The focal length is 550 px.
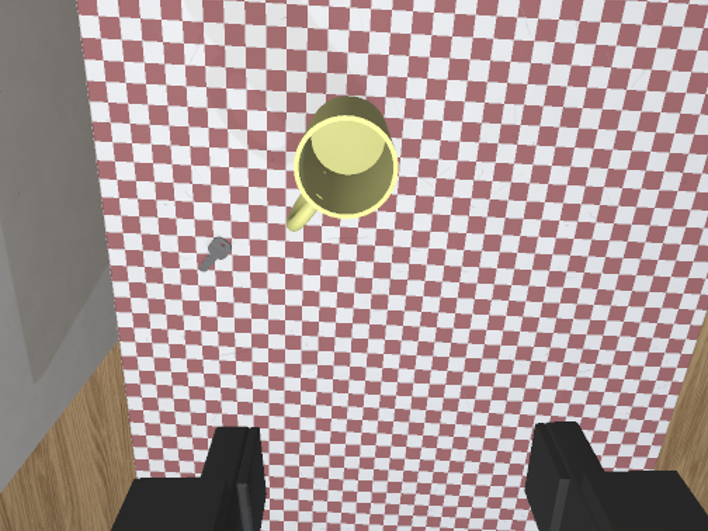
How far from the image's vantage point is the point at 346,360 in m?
0.527

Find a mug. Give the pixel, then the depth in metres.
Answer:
(343,162), 0.449 metres

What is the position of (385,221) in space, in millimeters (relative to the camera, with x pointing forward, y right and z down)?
(473, 27, -38)

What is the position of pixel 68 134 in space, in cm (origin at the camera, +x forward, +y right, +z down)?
(102.1, -52.9, -24.3)

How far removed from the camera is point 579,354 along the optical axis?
0.524 m

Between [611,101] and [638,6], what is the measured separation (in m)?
0.069

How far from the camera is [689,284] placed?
0.495 meters

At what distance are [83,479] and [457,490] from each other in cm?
129.2

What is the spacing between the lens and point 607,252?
0.483 m

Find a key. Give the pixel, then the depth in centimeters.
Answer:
(215,252), 48.1 centimeters

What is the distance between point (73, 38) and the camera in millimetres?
1023

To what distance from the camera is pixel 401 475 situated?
0.582m

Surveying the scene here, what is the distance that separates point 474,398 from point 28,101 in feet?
2.728

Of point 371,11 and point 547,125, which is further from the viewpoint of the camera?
point 547,125

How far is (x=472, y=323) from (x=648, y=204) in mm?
180

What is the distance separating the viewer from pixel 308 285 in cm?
49.7

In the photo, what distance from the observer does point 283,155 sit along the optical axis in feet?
1.480

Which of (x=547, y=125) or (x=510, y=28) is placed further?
(x=547, y=125)
